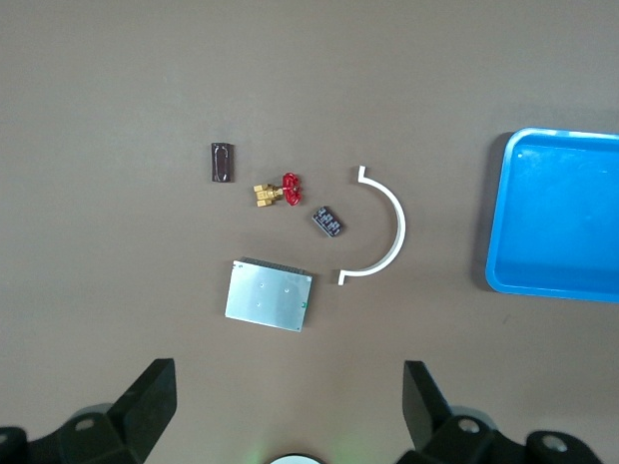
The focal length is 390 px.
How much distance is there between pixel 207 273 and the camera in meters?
0.675

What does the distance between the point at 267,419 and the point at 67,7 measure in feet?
2.541

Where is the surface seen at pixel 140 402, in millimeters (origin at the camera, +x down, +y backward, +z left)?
(53, -120, 53)

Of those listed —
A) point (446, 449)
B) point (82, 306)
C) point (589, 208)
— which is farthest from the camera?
point (82, 306)

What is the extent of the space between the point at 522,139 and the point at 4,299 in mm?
928

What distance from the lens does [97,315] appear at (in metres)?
0.696

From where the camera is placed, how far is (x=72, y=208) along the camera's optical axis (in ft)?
2.186

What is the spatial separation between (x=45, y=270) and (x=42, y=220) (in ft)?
0.300

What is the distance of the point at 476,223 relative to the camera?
2.103ft

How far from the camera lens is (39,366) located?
0.716 metres

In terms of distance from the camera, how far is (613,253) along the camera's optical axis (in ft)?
2.090

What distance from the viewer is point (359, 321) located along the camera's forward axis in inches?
26.65

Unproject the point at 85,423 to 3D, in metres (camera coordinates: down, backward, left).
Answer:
(0.052, -0.104, 0.061)

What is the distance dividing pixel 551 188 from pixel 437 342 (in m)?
0.321

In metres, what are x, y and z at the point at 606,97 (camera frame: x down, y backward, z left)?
(-0.213, -0.602, -0.469)

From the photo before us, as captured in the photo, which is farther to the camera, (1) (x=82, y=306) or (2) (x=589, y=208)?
(1) (x=82, y=306)

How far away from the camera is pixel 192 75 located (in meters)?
0.624

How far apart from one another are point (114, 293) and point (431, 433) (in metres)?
0.693

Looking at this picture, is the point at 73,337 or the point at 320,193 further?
the point at 73,337

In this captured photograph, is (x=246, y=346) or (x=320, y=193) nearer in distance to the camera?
(x=320, y=193)

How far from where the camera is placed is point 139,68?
0.625 metres

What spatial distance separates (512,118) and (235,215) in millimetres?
478

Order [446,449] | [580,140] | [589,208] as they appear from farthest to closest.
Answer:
[589,208] → [580,140] → [446,449]
